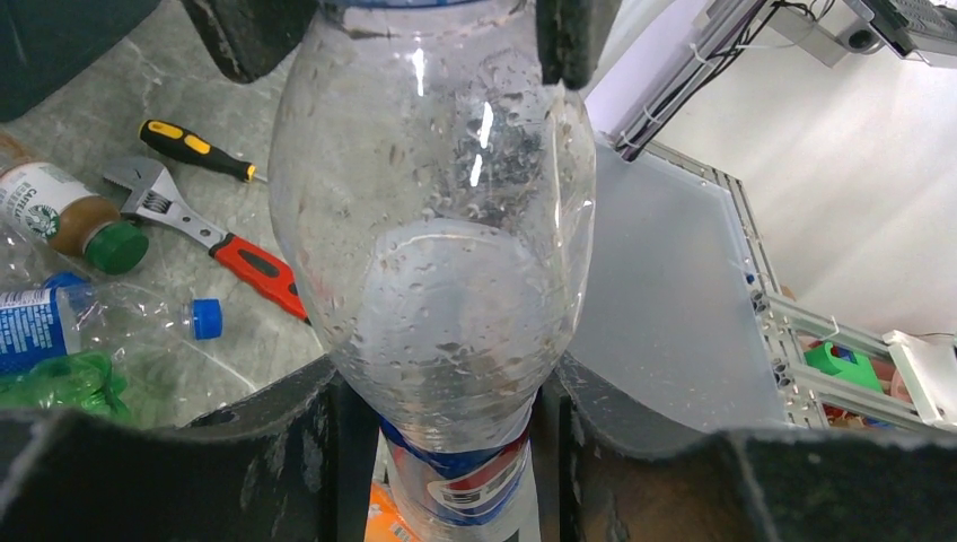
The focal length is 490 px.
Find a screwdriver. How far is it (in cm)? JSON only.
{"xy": [170, 140], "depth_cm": 44.8}
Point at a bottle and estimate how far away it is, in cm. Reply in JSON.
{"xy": [51, 208], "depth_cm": 35.0}
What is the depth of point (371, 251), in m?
0.068
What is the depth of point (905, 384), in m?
0.729
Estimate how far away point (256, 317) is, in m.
0.419
